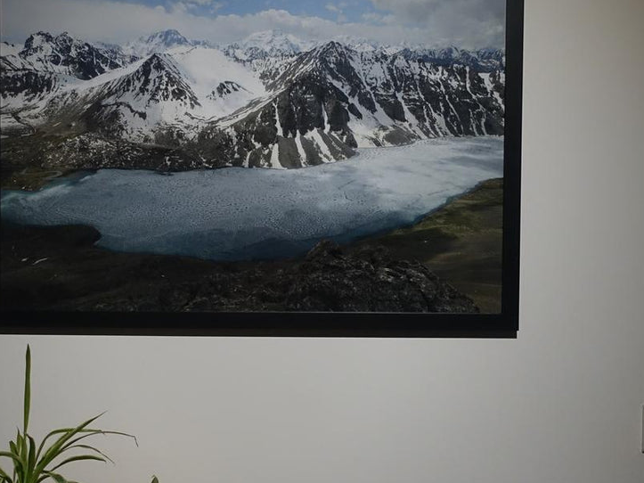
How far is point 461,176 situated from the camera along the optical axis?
174 centimetres

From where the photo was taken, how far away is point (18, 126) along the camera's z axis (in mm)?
1681

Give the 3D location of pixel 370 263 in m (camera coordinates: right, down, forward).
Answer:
(0.10, 0.04, 1.74)

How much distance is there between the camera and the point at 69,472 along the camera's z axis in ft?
5.70

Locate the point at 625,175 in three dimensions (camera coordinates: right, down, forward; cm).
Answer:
(63, -14, 178)

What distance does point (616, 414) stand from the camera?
1.82 meters

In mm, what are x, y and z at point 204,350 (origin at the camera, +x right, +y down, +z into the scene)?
(-251, 231, 1743)

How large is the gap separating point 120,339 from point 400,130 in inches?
29.0

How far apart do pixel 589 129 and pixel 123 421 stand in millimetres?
1159

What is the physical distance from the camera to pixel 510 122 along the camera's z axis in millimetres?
1737

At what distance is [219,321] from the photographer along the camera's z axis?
5.66 feet

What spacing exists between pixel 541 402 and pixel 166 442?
0.80 m

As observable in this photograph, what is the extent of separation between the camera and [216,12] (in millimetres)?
1696

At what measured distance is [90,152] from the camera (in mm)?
1698

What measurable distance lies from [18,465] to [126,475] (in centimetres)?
28

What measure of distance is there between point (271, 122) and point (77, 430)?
2.39 ft

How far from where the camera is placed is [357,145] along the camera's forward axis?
1.73 metres

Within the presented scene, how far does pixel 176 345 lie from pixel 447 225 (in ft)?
2.04
